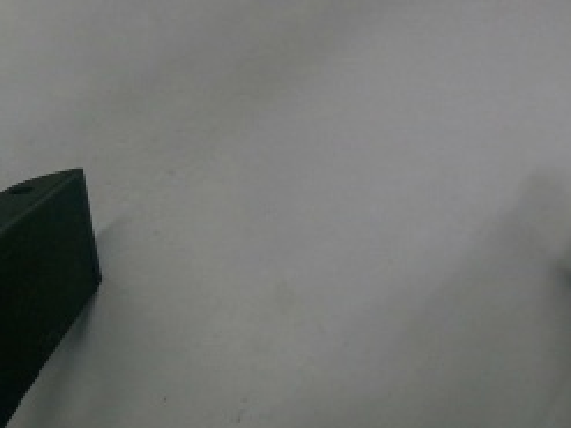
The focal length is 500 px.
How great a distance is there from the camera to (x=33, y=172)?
0.353ft

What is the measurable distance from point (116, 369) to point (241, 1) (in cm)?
9.1

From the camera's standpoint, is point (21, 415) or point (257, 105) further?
point (257, 105)

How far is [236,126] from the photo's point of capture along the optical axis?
11.2 cm

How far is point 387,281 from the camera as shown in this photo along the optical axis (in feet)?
0.320

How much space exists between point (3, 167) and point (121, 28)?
0.043 m

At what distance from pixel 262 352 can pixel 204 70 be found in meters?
0.066

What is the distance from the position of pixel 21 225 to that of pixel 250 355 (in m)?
0.044

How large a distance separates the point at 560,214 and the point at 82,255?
0.093 m

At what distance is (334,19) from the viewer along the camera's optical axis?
12.4 centimetres

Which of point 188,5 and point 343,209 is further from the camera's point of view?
point 188,5

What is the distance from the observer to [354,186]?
0.106 m

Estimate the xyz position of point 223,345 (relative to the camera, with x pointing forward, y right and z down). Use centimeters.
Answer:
(9.3, -1.1, 2.4)

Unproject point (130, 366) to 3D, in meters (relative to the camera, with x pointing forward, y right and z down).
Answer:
(0.092, -0.028, 0.027)

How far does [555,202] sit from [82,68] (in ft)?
0.362

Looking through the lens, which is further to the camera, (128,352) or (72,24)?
(72,24)

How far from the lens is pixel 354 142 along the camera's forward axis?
11.0 cm

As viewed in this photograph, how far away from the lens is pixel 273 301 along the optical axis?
9.6 cm

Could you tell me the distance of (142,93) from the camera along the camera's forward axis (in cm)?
11.5

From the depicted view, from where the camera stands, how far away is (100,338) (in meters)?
0.094

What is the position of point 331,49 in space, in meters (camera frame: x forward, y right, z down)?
(0.120, 0.011, -0.040)
